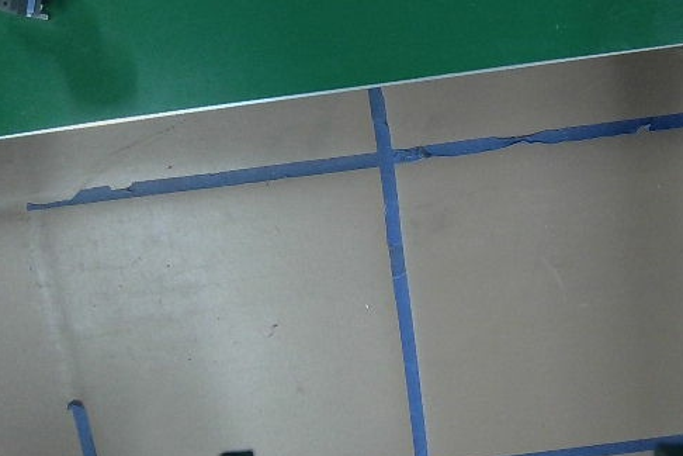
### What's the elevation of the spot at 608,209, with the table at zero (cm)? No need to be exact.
Its height is 0 cm.

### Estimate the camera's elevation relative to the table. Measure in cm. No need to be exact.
It's 45 cm up.

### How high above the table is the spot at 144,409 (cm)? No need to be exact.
It's 0 cm up.

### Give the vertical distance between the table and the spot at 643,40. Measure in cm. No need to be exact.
Its height is 7 cm.

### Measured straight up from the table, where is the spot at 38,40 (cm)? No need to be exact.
It's 8 cm up.

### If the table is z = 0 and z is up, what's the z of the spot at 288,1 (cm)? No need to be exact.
It's 7 cm up.

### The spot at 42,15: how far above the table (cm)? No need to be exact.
It's 8 cm up.

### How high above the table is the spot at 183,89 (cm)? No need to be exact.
It's 7 cm up.

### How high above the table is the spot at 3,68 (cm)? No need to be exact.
Its height is 8 cm.

